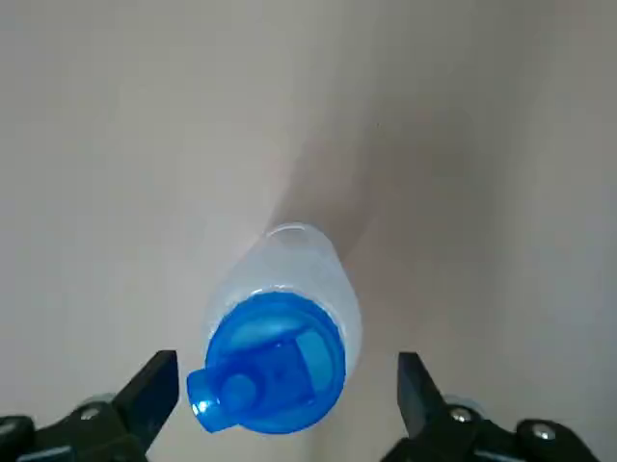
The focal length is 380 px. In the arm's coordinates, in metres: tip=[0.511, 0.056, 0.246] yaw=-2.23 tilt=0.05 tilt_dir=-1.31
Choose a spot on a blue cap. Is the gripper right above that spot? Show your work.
Blue cap: pixel (272, 364)
Spot straight below the gripper: (290, 357)
Offset right in the image ≈ -0.006 m
Offset up in the image ≈ 0.000 m
Image right, in the arm's axes = (cos(yaw), sin(yaw)) = (cos(-2.23), sin(-2.23)) = (-0.612, -0.790)
Image up, in the arm's axes = (-sin(yaw), cos(yaw)) = (0.790, -0.612)
Move = offset right × image right + offset up × image up = -0.006 × (-0.612, -0.790) + 0.000 × (0.790, -0.612) = (0.004, 0.005) m
Goal = tip + move = (0.511, 0.056) + (0.004, 0.005) = (0.515, 0.061) m
Distance to move = √(0.004² + 0.005²) = 0.006 m
Lined up (within 0.02 m)? 0.006 < 0.02, so yes
